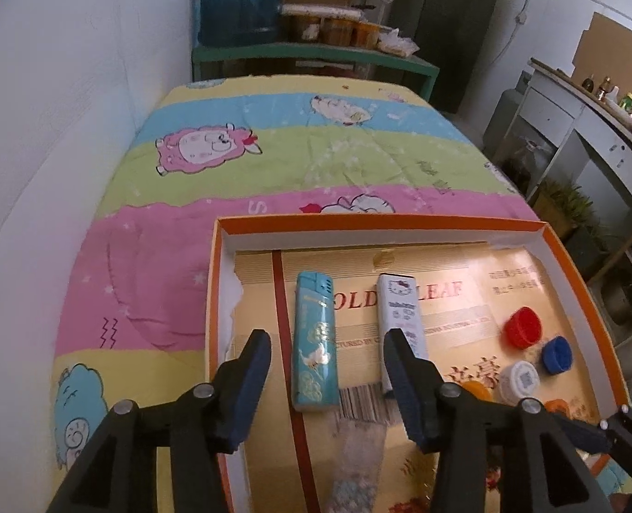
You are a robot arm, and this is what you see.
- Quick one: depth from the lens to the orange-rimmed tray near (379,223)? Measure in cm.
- 18.6 cm
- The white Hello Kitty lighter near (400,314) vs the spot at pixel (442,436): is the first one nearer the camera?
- Nope
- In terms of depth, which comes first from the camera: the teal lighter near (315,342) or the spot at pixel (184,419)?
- The spot at pixel (184,419)
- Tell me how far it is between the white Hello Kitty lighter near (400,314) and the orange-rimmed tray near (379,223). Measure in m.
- 0.064 m
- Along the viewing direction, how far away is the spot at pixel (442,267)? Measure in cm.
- 19.8 cm
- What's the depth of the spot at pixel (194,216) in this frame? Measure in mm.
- 207 mm
